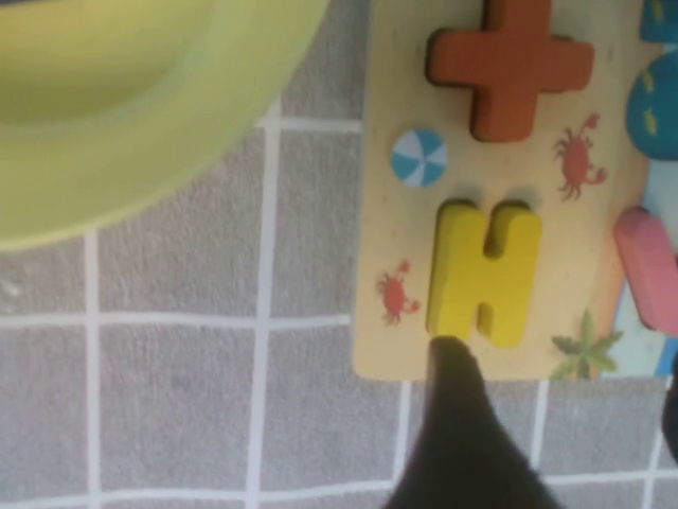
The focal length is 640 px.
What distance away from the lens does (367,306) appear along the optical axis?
0.517 feet

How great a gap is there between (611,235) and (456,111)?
0.052 meters

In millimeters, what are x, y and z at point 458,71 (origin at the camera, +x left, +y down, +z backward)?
(-28, -41, -139)

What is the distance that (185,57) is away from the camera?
0.436 ft

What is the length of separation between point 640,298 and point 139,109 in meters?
0.130

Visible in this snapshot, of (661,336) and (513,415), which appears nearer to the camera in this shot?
(513,415)

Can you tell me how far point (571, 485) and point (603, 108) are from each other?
112 mm

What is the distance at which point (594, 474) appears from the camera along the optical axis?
7.0 centimetres

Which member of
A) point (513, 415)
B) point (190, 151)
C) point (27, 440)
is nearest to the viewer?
point (513, 415)

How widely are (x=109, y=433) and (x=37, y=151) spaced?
0.234 ft

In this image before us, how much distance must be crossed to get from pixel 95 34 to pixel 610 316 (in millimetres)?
140

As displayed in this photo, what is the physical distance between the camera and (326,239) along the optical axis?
6.08 inches

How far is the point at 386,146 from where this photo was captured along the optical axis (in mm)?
148

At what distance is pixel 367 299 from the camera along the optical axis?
157 mm

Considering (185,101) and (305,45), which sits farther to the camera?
(185,101)

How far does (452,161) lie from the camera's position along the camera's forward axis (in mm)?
151

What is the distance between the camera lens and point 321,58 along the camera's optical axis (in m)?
0.144

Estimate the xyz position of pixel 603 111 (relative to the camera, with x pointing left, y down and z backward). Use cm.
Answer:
(-6.5, -3.6, -15.3)

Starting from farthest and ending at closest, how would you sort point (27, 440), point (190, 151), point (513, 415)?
point (27, 440) > point (190, 151) > point (513, 415)

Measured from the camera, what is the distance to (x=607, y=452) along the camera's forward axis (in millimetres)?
75

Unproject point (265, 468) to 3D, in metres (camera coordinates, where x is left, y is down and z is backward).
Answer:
(0.017, 0.054, -0.167)

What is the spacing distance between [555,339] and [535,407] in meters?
0.086

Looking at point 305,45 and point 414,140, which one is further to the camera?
point 414,140
